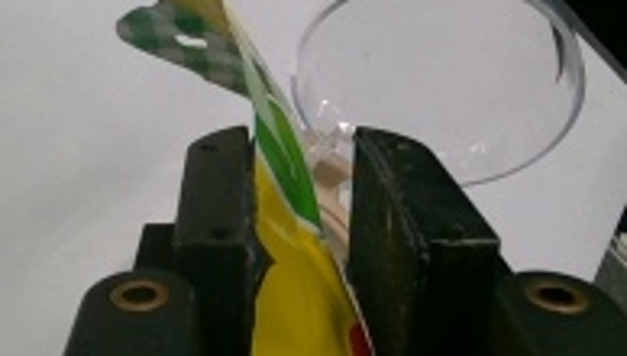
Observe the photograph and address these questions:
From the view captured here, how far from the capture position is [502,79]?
206 mm

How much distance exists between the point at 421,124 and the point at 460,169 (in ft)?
0.060

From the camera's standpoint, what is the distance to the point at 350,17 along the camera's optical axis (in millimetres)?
193

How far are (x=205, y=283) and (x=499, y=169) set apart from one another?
156 millimetres

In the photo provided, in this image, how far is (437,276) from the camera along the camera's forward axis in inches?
3.20

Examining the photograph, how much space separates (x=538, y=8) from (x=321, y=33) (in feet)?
0.184

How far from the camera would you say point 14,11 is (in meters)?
0.301

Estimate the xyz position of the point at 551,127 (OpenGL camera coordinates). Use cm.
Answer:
(6.7, 1.4, -20.8)

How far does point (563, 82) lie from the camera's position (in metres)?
0.199

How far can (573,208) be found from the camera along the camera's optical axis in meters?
0.435

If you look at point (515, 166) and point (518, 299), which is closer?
point (518, 299)

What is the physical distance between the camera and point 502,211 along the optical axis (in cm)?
40.6

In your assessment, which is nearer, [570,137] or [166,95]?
[166,95]

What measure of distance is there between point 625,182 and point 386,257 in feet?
1.363

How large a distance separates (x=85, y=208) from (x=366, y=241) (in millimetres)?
214

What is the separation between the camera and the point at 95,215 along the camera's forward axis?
0.952 feet

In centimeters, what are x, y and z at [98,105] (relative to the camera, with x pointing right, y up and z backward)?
(-9.7, 3.3, -30.7)

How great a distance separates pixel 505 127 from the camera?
0.704 ft

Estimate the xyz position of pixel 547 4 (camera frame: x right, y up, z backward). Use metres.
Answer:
(0.057, 0.043, -0.181)

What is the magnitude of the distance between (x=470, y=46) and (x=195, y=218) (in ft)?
0.448

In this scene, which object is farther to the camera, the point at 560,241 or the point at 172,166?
the point at 560,241

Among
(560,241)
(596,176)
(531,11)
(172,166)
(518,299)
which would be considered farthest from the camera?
(596,176)

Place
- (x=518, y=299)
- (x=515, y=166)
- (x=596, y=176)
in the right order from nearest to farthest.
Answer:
(x=518, y=299) → (x=515, y=166) → (x=596, y=176)
